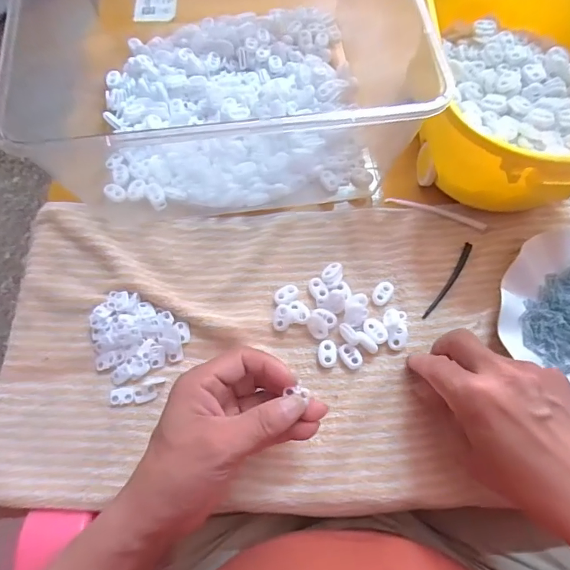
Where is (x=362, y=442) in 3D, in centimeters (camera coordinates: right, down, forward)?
(6.0, 12.2, 33.6)

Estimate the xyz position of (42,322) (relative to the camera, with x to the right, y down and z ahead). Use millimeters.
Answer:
(-208, 32, 371)

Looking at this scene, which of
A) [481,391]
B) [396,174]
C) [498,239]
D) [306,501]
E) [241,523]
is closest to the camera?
[481,391]

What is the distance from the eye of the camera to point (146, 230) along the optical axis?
40.1 cm

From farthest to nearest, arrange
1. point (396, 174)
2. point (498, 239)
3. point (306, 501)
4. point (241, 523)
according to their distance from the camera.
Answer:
point (396, 174) > point (498, 239) > point (241, 523) > point (306, 501)

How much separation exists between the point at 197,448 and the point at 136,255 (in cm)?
20.2

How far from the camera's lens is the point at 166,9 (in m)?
0.52

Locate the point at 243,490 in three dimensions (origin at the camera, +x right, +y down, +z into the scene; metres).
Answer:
(-0.031, 0.152, 0.321)

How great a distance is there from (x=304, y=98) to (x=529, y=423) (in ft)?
1.12

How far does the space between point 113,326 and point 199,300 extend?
73 mm

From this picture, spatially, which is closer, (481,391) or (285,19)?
(481,391)

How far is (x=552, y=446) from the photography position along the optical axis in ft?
0.85

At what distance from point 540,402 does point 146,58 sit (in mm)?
473

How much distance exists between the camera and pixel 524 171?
336 mm

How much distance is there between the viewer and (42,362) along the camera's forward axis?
0.36 meters

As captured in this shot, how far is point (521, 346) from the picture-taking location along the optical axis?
35.0 cm

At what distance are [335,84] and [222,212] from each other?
0.17 m

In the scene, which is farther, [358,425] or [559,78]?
[559,78]

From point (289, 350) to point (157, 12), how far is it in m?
0.44

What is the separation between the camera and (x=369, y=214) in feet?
1.33

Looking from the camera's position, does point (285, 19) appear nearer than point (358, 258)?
No

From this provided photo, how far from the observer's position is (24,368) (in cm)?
35.5

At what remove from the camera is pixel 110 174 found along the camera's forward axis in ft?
1.34
